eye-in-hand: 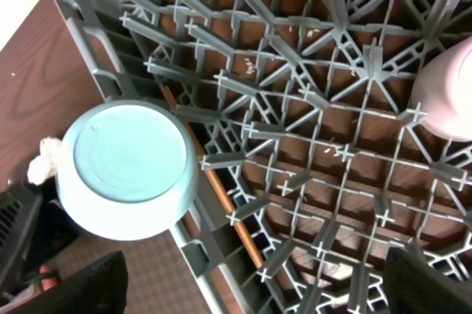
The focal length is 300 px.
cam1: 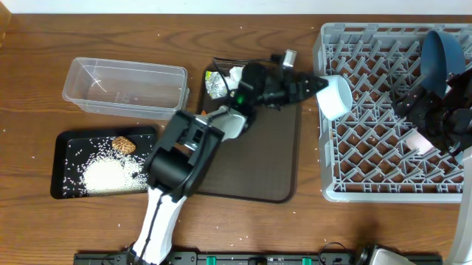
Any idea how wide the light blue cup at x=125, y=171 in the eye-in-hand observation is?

11.1 centimetres

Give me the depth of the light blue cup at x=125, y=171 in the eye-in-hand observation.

22.3 centimetres

